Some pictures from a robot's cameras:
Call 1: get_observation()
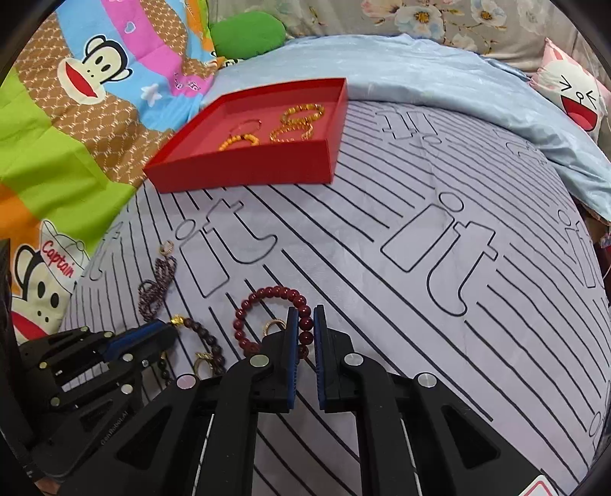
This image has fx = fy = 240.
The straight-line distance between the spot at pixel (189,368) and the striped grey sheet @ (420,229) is 21 centimetres.
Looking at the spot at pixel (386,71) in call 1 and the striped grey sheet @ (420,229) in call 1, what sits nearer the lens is the striped grey sheet @ (420,229) in call 1.
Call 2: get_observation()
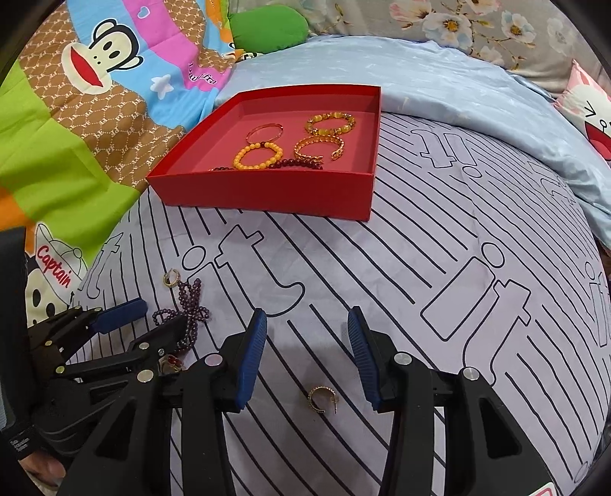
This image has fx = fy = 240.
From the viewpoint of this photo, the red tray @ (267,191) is 19 centimetres away.
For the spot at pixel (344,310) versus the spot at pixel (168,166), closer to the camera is the spot at pixel (344,310).
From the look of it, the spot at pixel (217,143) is 31 centimetres from the camera.
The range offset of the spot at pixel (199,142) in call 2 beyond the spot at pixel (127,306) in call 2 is 13 centimetres.
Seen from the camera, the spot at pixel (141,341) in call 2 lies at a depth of 11 centimetres.
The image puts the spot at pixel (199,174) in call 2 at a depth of 19 centimetres.
